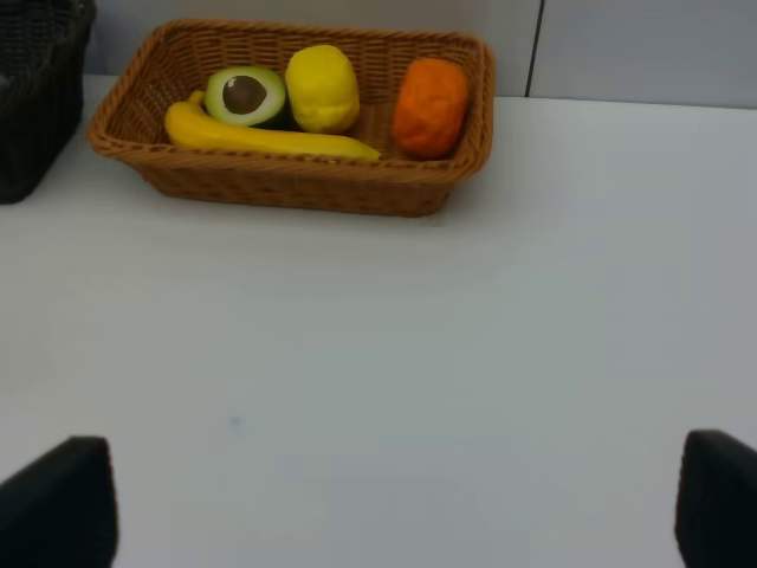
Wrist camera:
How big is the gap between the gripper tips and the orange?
44.8cm.
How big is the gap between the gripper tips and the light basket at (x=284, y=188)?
43.8cm.
